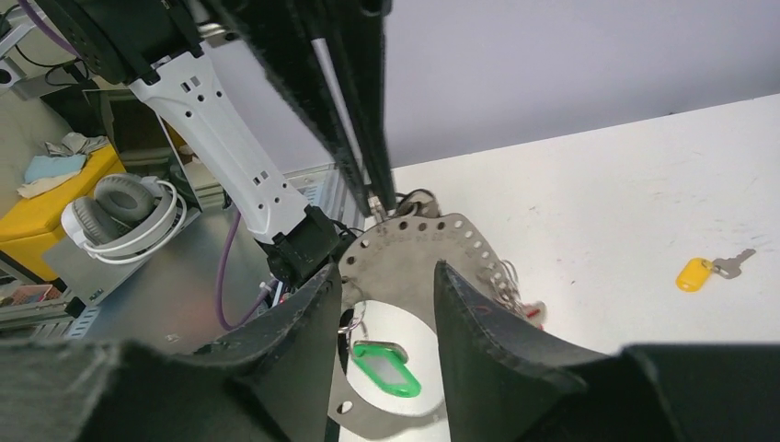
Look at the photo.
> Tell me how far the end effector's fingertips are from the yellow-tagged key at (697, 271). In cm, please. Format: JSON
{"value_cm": 44.2}
